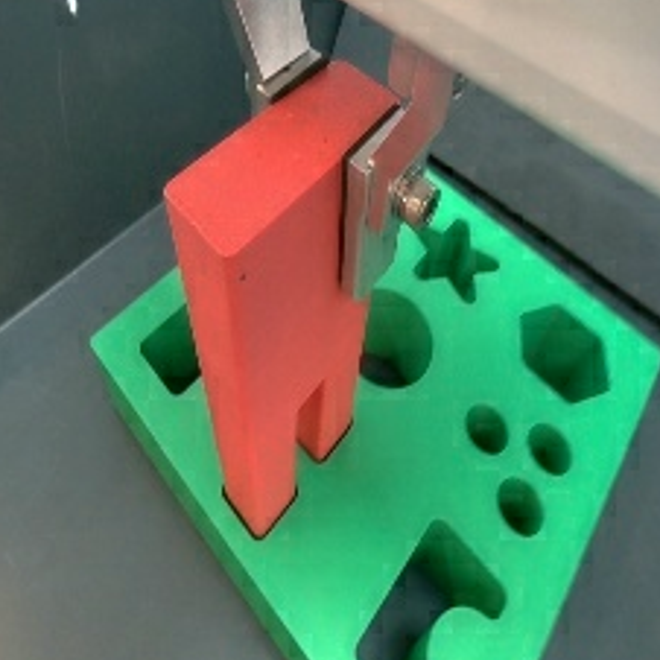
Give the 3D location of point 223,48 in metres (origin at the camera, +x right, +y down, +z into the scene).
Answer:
(-0.085, -0.169, 0.358)

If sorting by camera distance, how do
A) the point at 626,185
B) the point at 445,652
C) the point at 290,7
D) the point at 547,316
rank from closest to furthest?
the point at 290,7, the point at 445,652, the point at 547,316, the point at 626,185

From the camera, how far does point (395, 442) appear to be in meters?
0.224

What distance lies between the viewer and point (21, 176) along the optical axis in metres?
0.271

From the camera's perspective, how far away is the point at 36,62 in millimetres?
260

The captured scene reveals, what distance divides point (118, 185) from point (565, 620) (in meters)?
0.346

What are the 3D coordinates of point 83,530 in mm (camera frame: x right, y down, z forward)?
(-131, 80, 233)

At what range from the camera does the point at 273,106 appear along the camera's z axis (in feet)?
0.383

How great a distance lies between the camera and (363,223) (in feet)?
0.382

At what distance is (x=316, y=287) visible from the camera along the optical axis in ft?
0.425

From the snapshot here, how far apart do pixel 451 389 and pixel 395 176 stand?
0.151 metres

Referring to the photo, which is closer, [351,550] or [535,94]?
[535,94]

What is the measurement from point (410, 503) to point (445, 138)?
27.8 cm

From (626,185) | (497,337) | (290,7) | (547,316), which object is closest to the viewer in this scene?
(290,7)

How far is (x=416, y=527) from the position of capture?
0.206 meters

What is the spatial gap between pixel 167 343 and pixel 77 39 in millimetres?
158

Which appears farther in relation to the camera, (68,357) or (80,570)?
(68,357)

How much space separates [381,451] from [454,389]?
5.0 cm

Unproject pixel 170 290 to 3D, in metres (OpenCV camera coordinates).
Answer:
(-0.090, -0.017, 0.252)

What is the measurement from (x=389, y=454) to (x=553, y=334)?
0.136m

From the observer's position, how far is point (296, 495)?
205mm

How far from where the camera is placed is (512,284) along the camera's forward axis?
283mm

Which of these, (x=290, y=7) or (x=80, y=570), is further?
(x=80, y=570)
